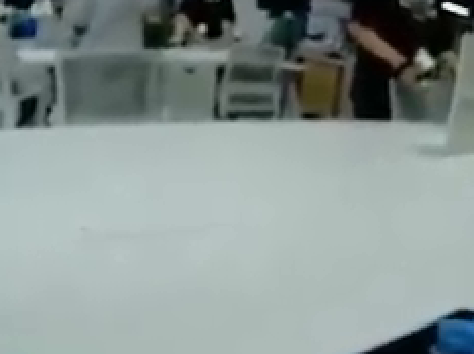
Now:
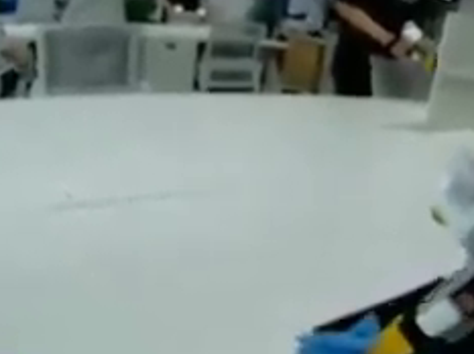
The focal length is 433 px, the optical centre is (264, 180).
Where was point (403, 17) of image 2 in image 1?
[417, 41]
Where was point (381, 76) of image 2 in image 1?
[399, 98]
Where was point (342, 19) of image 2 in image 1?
[357, 41]
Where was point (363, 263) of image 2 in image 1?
[386, 292]
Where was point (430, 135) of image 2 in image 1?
[453, 160]
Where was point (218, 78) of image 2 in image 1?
[238, 102]
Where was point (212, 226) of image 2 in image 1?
[235, 257]
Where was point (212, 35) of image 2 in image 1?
[231, 59]
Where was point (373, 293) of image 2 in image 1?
[396, 327]
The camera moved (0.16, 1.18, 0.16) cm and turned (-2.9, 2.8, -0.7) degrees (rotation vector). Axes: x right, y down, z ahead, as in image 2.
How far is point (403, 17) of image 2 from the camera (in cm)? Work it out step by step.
Same point in image 1: (417, 41)
Lens distortion: too large to triangulate
Depth by eye ≈ 164.5 cm
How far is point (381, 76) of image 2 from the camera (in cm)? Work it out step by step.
Same point in image 1: (399, 98)
Lens distortion: too large to triangulate
Depth by eye ≈ 168.3 cm
